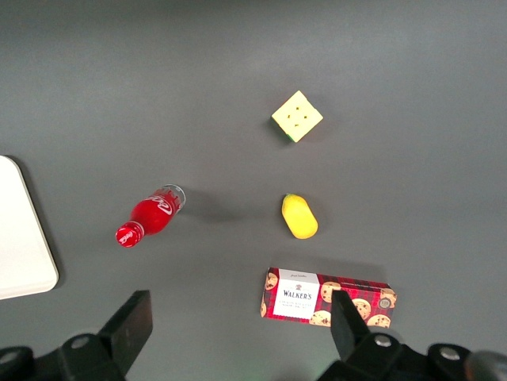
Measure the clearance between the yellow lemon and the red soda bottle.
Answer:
approx. 16.6 centimeters
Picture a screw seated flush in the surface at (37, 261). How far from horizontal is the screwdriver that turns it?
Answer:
approx. 89°
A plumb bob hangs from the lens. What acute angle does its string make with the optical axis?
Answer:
approx. 13°
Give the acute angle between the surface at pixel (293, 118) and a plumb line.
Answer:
approx. 83°
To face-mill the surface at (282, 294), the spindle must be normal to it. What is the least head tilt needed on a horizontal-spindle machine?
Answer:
approx. 87°
